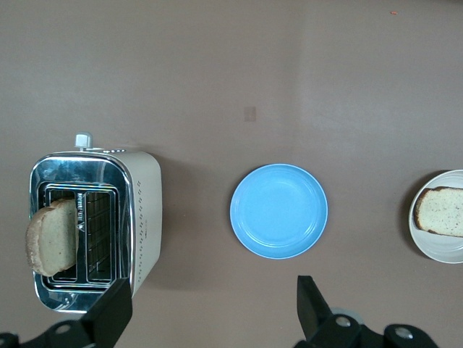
Input: Where would you grab the toaster, its right or left side, to pull it out toward the nearest side edge of the image?
Output: left
Input: For the toaster to be kept by the crop, which half of the frame should be trimmed off, right or left?
Output: right
